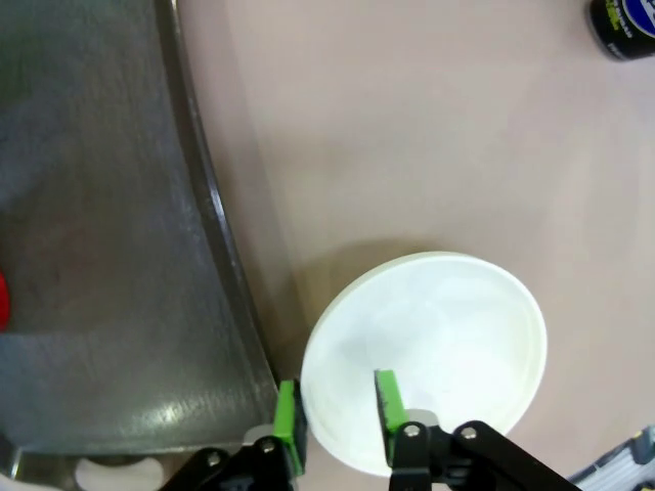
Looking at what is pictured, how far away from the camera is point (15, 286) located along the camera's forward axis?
6.68 inches

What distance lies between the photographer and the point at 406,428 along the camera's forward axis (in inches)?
3.60

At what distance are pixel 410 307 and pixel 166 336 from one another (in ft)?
0.41

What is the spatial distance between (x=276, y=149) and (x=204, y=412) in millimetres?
151

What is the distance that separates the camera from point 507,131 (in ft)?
0.56

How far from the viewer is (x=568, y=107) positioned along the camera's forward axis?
0.554 ft

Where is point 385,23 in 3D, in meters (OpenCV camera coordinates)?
(0.028, -0.111, 0.156)

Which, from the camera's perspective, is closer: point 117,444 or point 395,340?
point 395,340

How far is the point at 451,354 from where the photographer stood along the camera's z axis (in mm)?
155

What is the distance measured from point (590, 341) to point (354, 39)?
236 millimetres

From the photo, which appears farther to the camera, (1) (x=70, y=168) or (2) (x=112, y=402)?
(2) (x=112, y=402)

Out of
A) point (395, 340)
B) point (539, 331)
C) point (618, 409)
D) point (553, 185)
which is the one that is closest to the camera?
point (539, 331)

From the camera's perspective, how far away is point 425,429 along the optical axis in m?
0.09

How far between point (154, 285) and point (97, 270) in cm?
3.5

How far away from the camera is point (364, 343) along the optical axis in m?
0.15

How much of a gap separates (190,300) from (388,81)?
0.475ft

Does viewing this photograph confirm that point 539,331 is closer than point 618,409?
Yes

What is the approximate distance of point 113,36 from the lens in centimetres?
14.5

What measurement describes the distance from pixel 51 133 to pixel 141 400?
0.529ft

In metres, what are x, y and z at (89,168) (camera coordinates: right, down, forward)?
(-0.121, -0.042, 0.160)

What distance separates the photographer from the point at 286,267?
0.18 metres

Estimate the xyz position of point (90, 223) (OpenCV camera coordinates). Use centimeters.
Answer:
(-12.3, -1.4, 16.6)

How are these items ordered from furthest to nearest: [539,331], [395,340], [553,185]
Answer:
1. [553,185]
2. [395,340]
3. [539,331]
